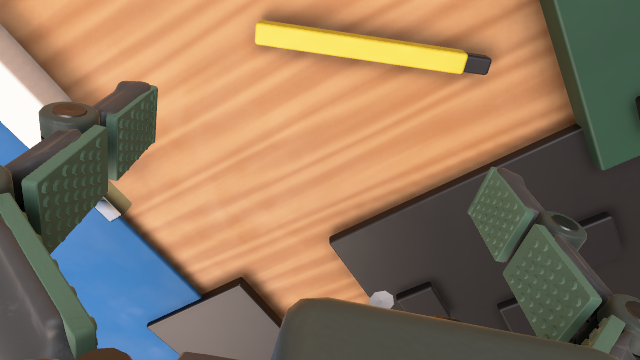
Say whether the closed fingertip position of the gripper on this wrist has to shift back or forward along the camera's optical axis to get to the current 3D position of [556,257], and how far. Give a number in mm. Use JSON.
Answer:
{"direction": "back", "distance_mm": 46}

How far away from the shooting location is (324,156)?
0.276 m

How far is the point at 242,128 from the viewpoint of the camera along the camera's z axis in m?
0.267

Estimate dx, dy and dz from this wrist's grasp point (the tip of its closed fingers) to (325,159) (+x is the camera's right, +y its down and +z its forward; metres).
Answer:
(0.002, -0.003, 0.106)

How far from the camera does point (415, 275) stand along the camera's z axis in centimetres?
31.4

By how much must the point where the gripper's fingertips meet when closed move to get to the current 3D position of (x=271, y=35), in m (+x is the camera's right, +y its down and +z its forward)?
(-0.029, -0.068, 0.053)

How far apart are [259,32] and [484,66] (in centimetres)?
12.9

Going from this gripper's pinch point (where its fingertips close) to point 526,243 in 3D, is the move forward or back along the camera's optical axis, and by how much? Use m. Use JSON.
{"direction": "back", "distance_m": 0.031}

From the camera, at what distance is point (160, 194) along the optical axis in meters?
0.294

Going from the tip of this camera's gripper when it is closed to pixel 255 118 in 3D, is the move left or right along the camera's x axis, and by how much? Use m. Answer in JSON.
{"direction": "left", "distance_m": 0.043}

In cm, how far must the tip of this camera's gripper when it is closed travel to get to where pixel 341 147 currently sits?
10.2

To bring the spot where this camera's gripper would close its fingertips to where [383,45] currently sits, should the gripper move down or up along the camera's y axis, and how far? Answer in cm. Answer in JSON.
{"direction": "up", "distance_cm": 6.3}

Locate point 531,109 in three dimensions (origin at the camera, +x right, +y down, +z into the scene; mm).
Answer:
(133, -44, 258)

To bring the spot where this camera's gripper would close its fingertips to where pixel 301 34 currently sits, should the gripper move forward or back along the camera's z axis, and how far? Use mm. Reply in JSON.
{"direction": "forward", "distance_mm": 53}

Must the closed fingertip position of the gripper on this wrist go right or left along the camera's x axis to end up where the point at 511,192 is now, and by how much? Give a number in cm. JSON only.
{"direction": "right", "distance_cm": 7.1}

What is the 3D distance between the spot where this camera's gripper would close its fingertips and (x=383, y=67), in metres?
0.099

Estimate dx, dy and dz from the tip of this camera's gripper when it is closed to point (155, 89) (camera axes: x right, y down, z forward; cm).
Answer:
(-6.4, -2.3, -1.6)

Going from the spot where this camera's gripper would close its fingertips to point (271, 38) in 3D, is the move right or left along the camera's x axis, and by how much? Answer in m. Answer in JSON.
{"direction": "left", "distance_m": 0.029}
